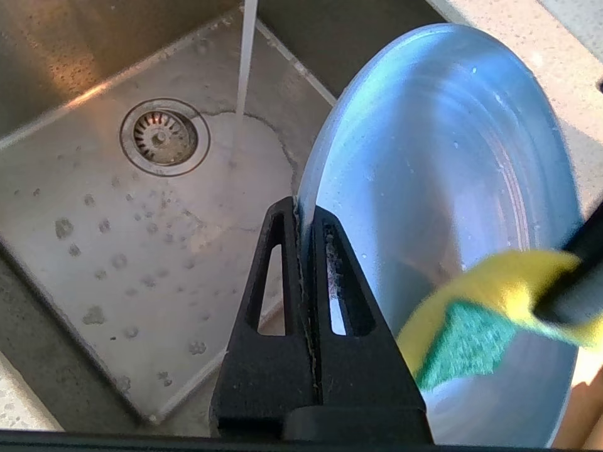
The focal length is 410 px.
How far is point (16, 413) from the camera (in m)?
0.227
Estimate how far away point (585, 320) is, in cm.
14.6
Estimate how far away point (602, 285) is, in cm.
13.9
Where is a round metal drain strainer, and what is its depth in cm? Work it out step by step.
Pixel: (163, 129)
Endpoints: (120, 137), (208, 137)
Apparent size = 208 - 120 = 88 px
True size ≈ 11.4 cm
Depth = focal length * true size / apparent size = 410 * 11.4 / 88 = 53.1 cm
